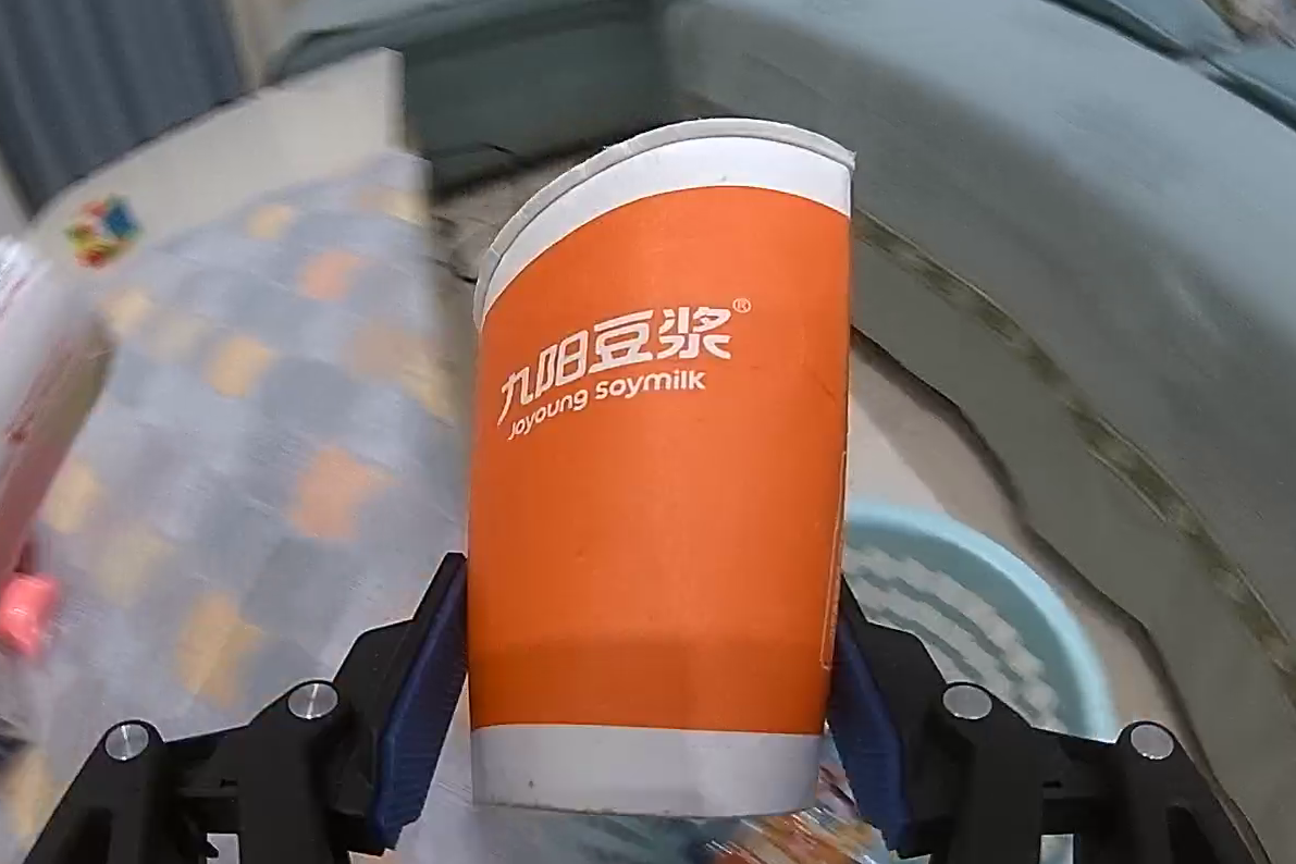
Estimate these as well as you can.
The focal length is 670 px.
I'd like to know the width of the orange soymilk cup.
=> Approx. 5.9 centimetres
